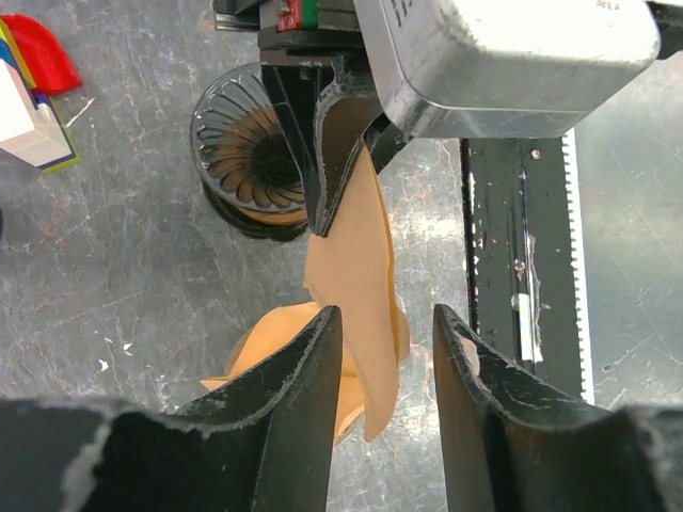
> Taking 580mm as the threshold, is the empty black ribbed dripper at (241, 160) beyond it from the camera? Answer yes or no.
No
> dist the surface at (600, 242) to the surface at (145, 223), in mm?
About 475mm
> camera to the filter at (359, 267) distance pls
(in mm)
About 181mm
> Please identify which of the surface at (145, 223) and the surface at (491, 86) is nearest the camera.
The surface at (491, 86)
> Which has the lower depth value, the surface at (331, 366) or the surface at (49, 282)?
The surface at (331, 366)
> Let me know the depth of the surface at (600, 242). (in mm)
About 487mm
